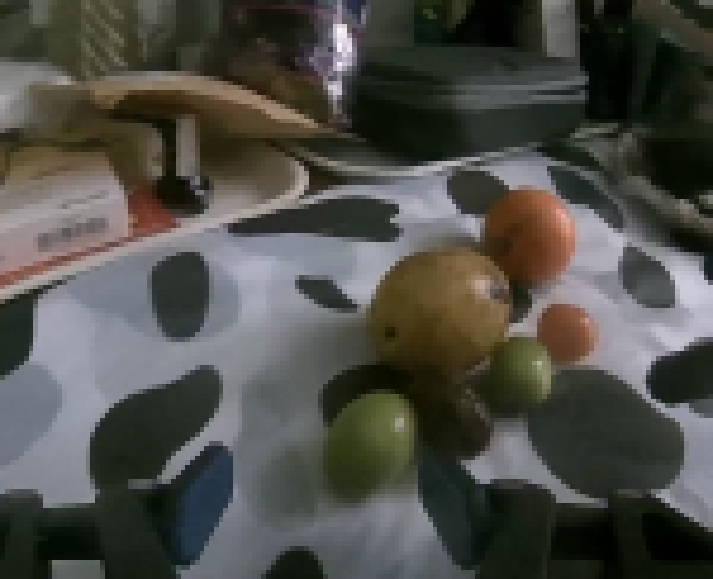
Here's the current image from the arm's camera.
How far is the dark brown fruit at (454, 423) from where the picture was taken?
About 7.2 in
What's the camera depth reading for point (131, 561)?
About 2.7 in
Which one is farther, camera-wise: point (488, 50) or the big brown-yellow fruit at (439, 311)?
Point (488, 50)
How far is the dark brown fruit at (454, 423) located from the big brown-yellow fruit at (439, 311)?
About 1.6 in
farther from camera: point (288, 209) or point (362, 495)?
Point (288, 209)
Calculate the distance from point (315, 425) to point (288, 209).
About 6.0 in
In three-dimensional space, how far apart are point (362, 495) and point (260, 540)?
About 1.5 in
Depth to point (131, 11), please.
About 14.1 in
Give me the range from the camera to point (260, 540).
About 6.2 in
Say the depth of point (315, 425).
About 7.8 in
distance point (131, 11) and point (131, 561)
About 16.0 in
